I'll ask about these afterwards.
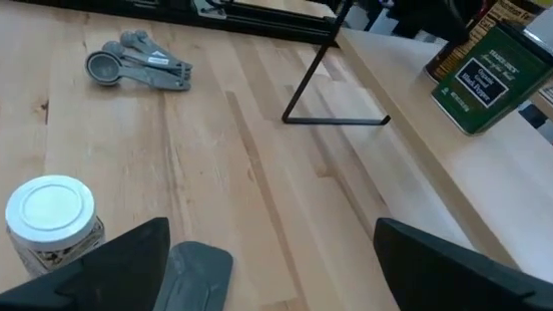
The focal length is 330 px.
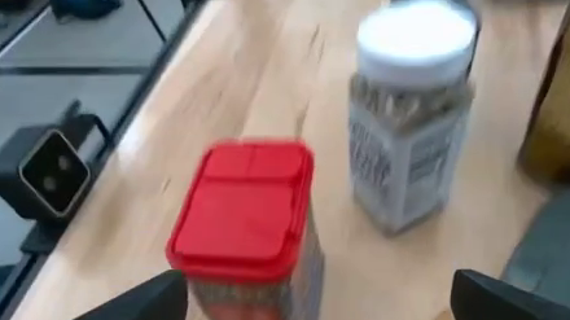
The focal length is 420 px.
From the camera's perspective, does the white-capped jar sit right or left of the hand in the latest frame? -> right
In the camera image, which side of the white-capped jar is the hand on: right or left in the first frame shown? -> right
